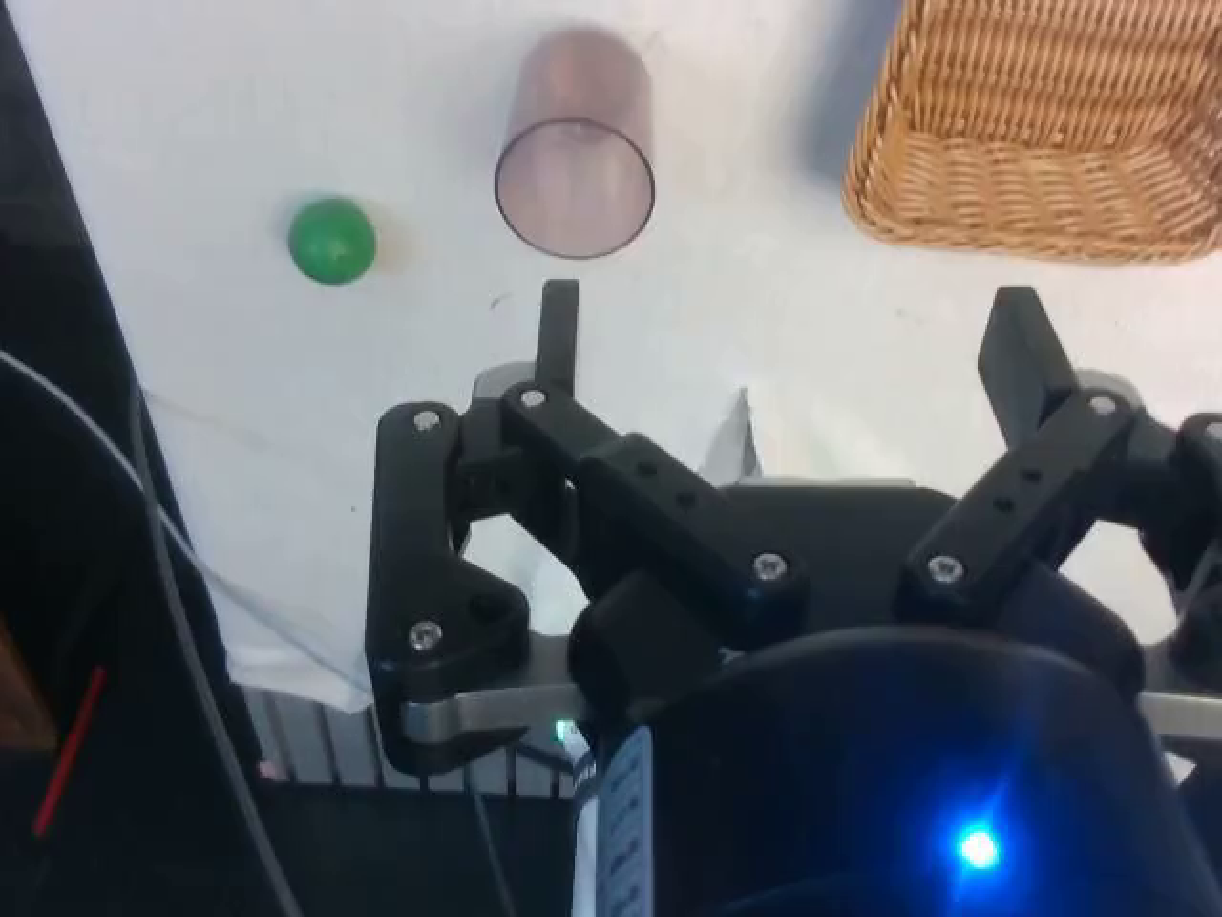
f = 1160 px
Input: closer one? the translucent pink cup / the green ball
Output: the translucent pink cup
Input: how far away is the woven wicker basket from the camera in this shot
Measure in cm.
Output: 55.4 cm
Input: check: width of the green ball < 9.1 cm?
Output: yes
